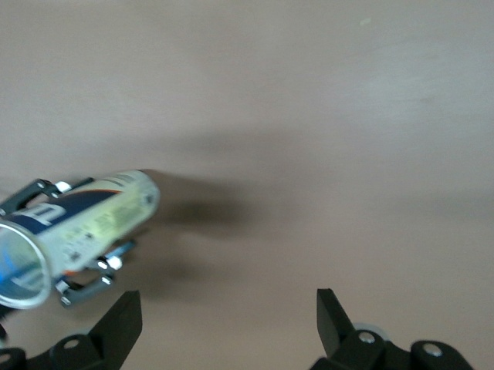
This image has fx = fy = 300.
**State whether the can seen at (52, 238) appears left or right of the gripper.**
Should be left.

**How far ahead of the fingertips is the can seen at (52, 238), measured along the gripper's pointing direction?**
Close to 8.1 centimetres.

